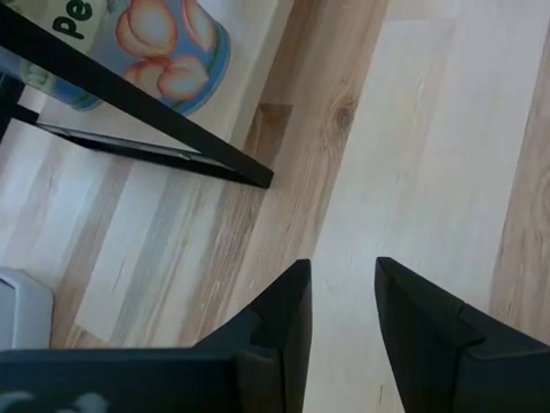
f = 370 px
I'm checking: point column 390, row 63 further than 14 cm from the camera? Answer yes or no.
Yes.
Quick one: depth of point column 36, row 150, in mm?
The distance from the camera to point column 36, row 150 is 386 mm.
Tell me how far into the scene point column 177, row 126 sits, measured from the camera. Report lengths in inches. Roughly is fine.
In this image, the depth of point column 177, row 126 is roughly 7 in.
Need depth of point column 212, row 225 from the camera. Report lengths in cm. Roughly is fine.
The z-distance from the camera to point column 212, row 225 is 24 cm.
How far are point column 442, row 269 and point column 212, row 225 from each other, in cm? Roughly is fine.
The estimated distance from point column 212, row 225 to point column 442, row 269 is 14 cm.
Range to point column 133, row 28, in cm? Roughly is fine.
The camera sees point column 133, row 28 at a depth of 16 cm.
